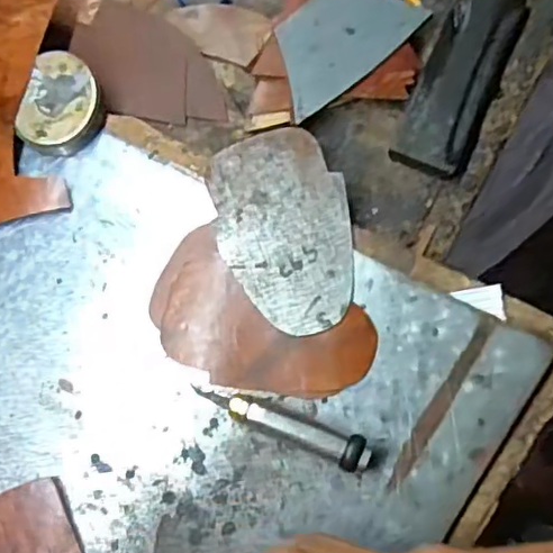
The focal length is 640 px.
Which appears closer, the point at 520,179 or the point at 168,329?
the point at 168,329

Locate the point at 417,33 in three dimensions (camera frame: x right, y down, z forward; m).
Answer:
(0.102, -0.181, 0.557)

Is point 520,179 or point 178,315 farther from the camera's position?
point 520,179

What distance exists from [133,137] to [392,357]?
0.893 ft

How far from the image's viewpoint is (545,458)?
1.267 metres

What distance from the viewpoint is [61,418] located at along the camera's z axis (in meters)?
0.487

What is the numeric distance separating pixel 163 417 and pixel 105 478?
0.069m

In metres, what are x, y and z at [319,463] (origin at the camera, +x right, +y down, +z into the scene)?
(0.030, 0.142, 0.468)

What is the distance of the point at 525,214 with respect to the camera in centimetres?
135.6

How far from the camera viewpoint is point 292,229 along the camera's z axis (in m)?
0.508

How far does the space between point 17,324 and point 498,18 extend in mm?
447

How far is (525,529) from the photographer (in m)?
1.262

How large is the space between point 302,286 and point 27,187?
0.796ft

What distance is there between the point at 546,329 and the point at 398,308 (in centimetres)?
10.0

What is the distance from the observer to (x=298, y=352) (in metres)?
0.484

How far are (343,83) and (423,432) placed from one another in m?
0.276

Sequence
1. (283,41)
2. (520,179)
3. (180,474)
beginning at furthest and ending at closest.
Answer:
(520,179), (283,41), (180,474)

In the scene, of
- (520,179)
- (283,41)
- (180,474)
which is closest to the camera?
(180,474)

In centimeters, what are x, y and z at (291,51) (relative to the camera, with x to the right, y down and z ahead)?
(0.5, -16.9, 54.2)

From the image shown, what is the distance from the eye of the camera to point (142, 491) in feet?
1.554

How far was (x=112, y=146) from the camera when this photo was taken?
0.534 metres

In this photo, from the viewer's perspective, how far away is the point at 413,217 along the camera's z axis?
53.9 cm

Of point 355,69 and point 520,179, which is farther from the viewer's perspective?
point 520,179
